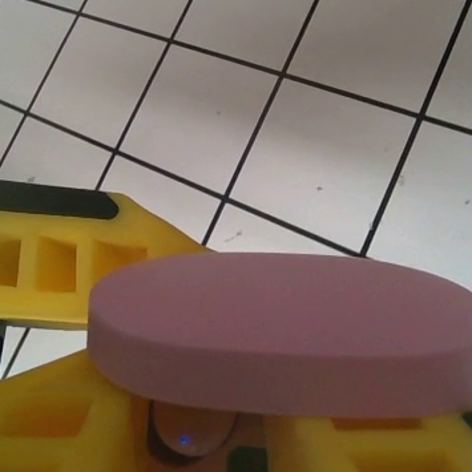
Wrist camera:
* **the lid at (x=290, y=331) horizontal side vs hand:** right
* **gap fingertips the small rounded earbud at (x=189, y=435):** 19 mm
* **the lid at (x=290, y=331) camera distance:** 68 mm
* **the lid at (x=290, y=331) up/down from approach axis (gripper frame):** up: 22 mm
